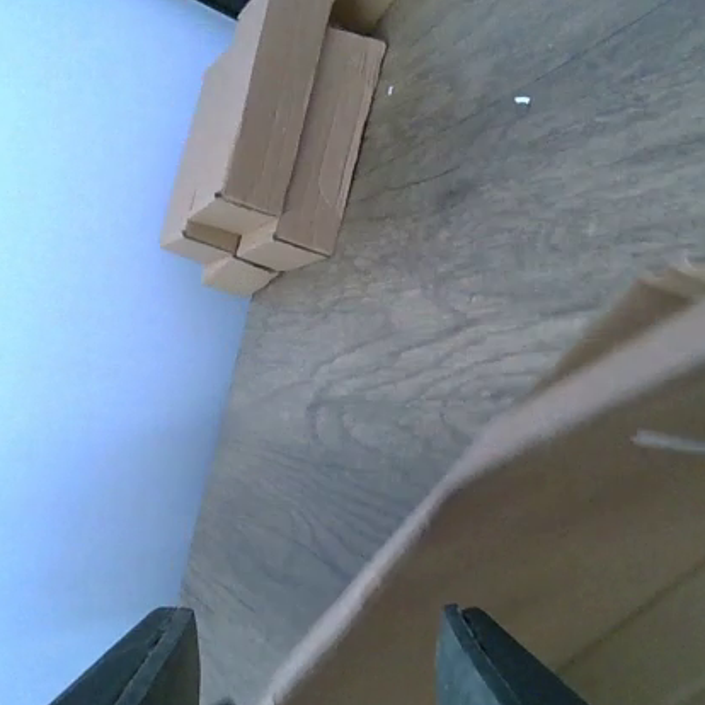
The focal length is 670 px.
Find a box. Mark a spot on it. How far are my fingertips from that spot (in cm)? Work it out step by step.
Where the fingertips would meet: at (317, 646), depth ≈ 9.5 cm
Box: at (300, 237), depth ≈ 52.9 cm
Ahead = object depth - fingertip depth = 52.9 - 9.5 = 43.4 cm
Right of the fingertips ≈ -0.7 cm
Down from the fingertips ≈ -16.9 cm
Total distance = sqrt(ahead^2 + right^2 + down^2) = sqrt(43.4^2 + (-0.7)^2 + (-16.9)^2) = 46.6 cm
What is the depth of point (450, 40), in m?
0.448
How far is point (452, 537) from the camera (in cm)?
13.6
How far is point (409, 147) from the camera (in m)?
0.464
